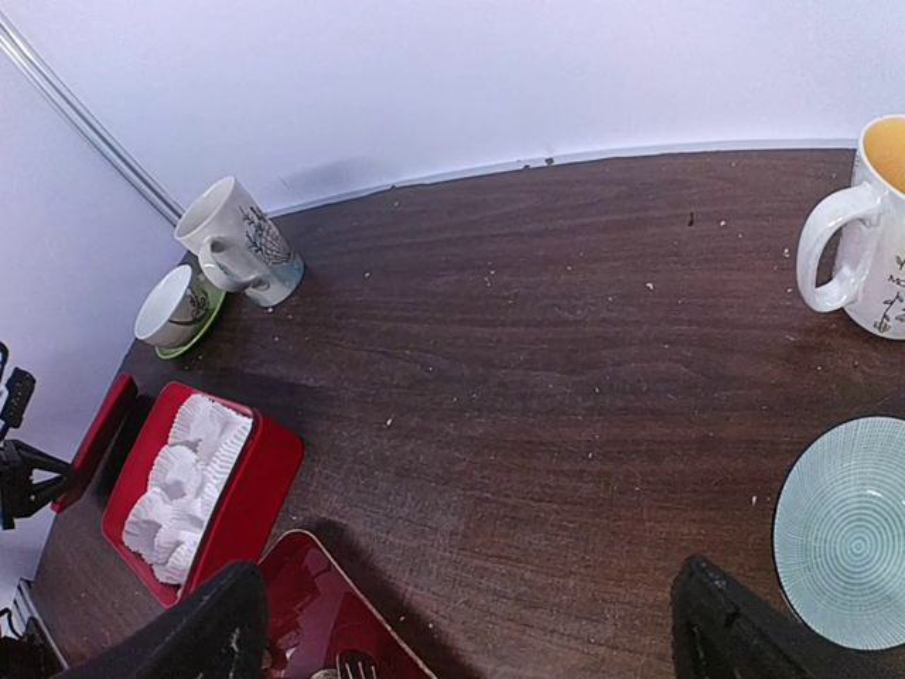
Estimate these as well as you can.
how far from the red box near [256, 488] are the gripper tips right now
30.9 cm in a straight line.
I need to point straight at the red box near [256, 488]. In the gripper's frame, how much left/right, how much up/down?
Go 16.4 cm left and 16.3 cm down.
